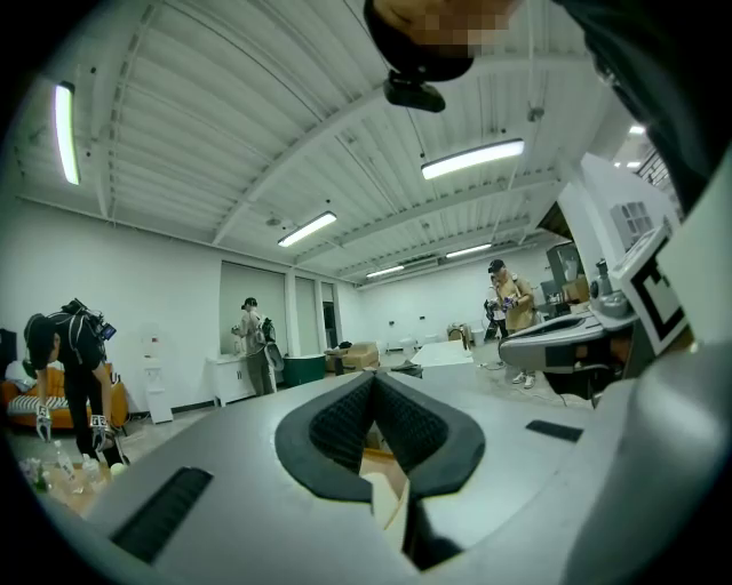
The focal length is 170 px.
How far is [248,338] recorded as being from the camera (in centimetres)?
217.8

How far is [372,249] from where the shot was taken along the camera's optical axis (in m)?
4.098

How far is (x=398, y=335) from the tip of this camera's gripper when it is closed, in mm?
5520

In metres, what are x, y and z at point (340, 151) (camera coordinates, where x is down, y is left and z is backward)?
(-1.444, 0.310, -1.502)

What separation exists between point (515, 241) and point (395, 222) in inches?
153.88

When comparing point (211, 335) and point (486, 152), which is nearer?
point (486, 152)

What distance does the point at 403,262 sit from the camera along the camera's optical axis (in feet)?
16.139

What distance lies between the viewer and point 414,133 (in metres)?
1.353

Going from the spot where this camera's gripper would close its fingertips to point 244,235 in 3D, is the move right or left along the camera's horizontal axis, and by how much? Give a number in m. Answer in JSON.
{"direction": "left", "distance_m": 2.252}

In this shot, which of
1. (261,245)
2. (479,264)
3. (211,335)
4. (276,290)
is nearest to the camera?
(211,335)

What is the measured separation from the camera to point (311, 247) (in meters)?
3.548

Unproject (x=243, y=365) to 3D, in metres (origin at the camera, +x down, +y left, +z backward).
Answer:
(1.153, 1.941, -2.174)

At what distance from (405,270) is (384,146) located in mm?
3730

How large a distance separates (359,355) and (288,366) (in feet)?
4.693

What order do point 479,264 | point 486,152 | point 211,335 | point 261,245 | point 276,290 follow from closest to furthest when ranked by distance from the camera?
point 486,152 → point 211,335 → point 261,245 → point 276,290 → point 479,264

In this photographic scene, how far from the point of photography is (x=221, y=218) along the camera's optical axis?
2034 mm

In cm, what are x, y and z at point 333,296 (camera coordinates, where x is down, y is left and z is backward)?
(20.2, 112.6, -522.6)

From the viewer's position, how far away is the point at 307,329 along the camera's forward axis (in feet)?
13.755

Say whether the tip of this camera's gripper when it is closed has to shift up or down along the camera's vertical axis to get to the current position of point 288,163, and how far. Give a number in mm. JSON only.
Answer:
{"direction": "up", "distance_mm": 1264}

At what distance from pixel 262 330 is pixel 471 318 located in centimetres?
510.8

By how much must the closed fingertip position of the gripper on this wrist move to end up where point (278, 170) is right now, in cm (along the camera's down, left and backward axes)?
(-123.8, 91.5, -128.7)

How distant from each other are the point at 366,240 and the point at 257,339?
274.8cm

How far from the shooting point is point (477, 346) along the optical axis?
13.654 ft

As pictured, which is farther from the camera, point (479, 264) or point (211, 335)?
point (479, 264)

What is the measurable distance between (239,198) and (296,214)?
858mm

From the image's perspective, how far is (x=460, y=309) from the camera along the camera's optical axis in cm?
472.6

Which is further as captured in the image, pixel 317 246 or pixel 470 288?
pixel 470 288
